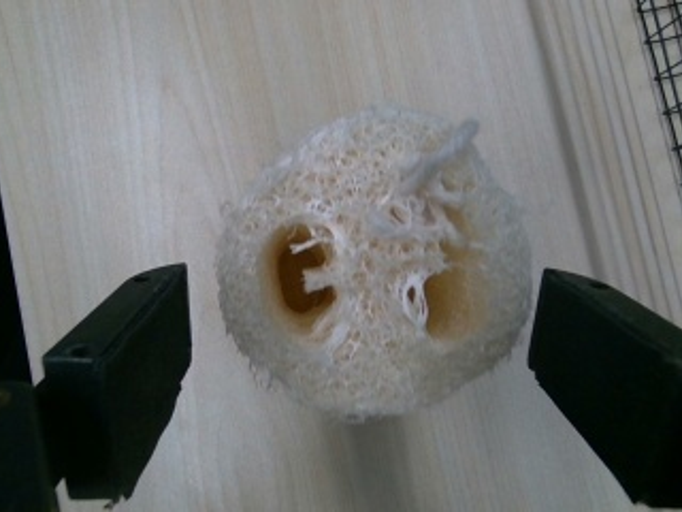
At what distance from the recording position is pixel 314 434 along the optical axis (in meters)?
0.17

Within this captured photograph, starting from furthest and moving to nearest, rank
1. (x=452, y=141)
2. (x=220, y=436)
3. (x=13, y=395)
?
(x=220, y=436) > (x=452, y=141) > (x=13, y=395)

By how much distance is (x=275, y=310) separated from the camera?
3.58 inches

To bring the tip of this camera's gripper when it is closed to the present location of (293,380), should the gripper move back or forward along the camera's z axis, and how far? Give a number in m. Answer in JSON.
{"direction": "back", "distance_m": 0.021}

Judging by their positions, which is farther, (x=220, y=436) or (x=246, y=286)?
(x=220, y=436)

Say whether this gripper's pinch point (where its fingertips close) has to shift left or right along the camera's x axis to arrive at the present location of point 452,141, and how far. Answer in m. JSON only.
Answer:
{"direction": "right", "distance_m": 0.017}

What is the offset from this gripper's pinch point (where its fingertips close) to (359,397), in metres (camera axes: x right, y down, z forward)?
(0.001, 0.021, -0.022)

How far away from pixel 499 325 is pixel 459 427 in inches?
3.56

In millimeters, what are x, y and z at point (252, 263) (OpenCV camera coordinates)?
(-17, 1, 89)

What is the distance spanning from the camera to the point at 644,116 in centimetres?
17.6

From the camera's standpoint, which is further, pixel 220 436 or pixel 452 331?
pixel 220 436

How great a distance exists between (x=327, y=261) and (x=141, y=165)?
0.11 meters

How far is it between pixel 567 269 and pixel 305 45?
12.7 cm

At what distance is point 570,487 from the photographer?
0.549ft

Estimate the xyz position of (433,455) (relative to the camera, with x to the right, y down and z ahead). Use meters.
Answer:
(0.033, 0.071, 0.166)

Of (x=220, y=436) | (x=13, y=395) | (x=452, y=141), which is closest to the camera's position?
(x=13, y=395)

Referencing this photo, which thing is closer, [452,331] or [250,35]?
[452,331]

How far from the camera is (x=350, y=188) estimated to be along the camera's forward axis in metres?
0.09

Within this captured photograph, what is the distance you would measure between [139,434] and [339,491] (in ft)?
0.37

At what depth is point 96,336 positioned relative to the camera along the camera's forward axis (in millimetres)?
67

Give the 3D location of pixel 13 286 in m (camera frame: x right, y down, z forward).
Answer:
(-0.201, 0.019, 0.271)

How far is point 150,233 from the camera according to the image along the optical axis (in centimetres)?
16.8

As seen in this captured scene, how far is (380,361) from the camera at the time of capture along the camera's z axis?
90 millimetres

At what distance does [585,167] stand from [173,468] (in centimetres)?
18.5

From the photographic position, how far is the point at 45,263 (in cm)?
16.7

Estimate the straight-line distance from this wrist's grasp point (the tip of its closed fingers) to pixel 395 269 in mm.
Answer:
26

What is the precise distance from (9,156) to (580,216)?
215mm
